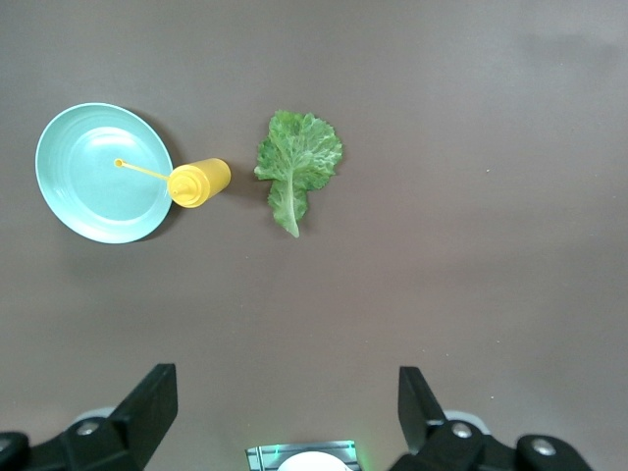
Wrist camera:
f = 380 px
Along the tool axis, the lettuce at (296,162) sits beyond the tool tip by 386 mm.
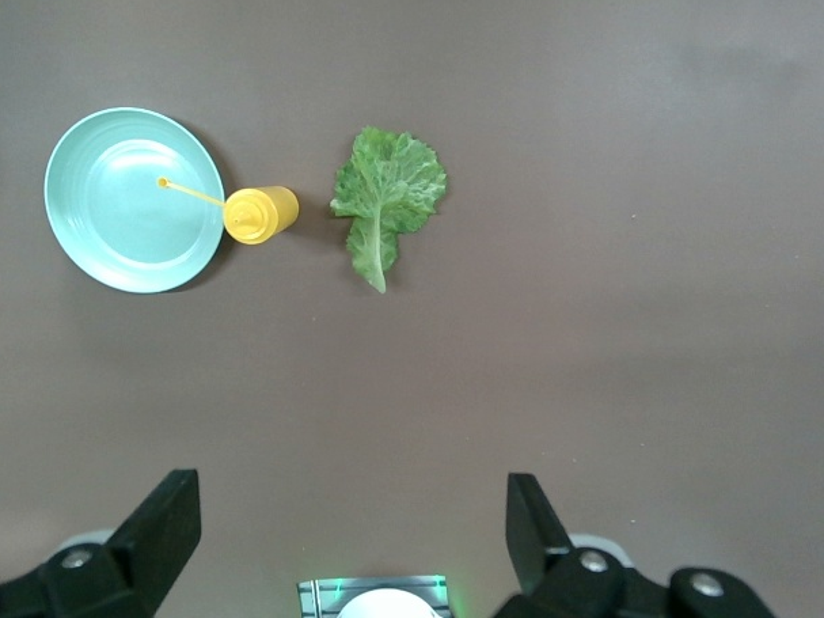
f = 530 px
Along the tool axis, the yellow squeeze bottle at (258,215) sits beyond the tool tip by 293 mm.
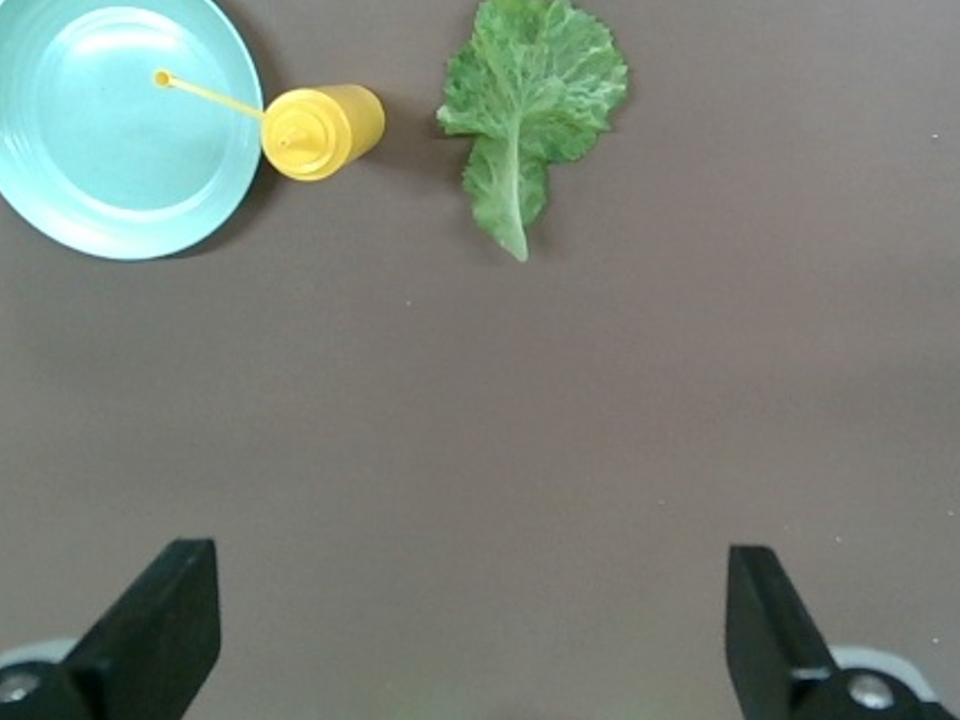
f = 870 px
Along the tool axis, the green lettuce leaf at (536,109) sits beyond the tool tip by 421 mm.
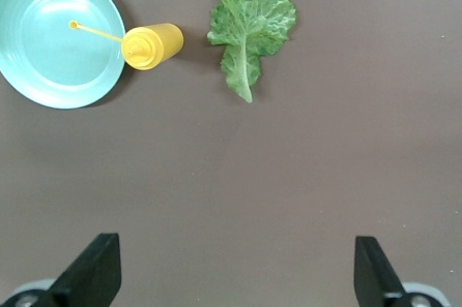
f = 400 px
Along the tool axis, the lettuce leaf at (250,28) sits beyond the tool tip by 411 mm.
